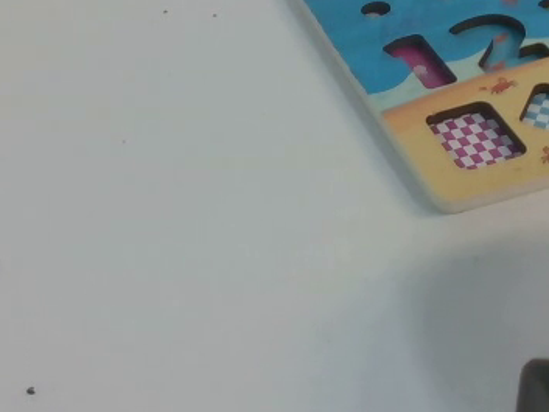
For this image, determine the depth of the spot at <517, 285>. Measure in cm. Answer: 32.3 cm
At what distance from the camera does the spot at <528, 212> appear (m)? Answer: 0.350 m
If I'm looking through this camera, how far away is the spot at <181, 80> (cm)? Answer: 43.5 cm
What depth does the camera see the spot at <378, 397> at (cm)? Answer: 29.4 cm
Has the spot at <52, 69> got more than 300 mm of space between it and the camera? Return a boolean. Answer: True
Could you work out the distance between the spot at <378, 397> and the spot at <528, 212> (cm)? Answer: 10.0 cm
